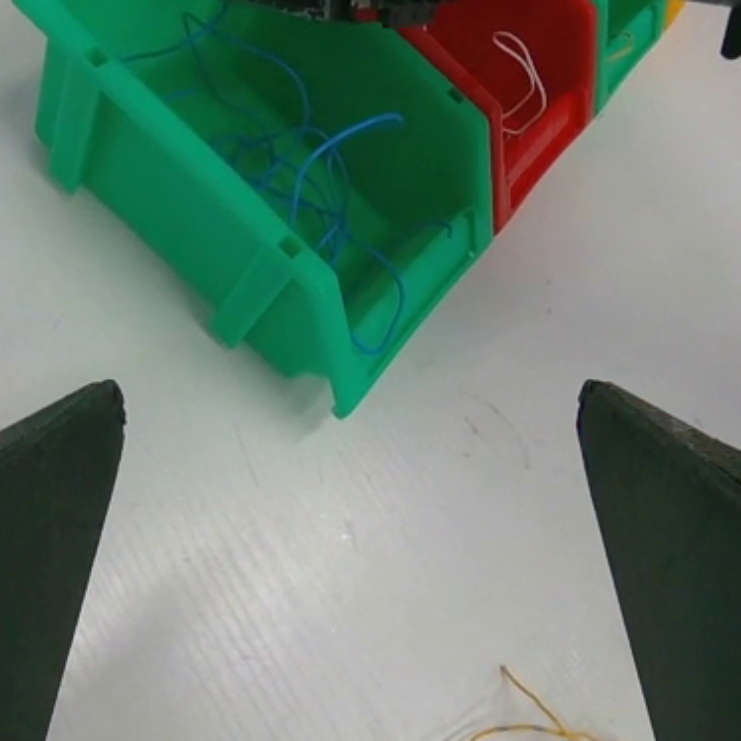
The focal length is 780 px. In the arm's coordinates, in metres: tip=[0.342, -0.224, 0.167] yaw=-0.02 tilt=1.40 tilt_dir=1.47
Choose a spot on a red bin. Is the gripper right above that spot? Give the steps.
Red bin: pixel (503, 10)
Spot straight below the gripper: (173, 550)
Gap right in the image: about 0.129 m
Gap up in the image: about 0.274 m
Image right, in the arm's axes = (cos(yaw), sin(yaw)) = (cos(-0.02), sin(-0.02)) = (1.000, -0.020)
Image up, in the arm's axes = (-sin(yaw), cos(yaw)) = (0.020, 1.000)
Move = gap right * image right + gap up * image up = 0.129 * (1.000, -0.020) + 0.274 * (0.020, 1.000) = (0.134, 0.271) m
New position = tip + move = (0.342, -0.224) + (0.134, 0.271) = (0.476, 0.047) m
Length of the move = sqrt(0.134^2 + 0.271^2) = 0.302 m
Lined up (within 0.02 m)? 0.302 >= 0.02, so no
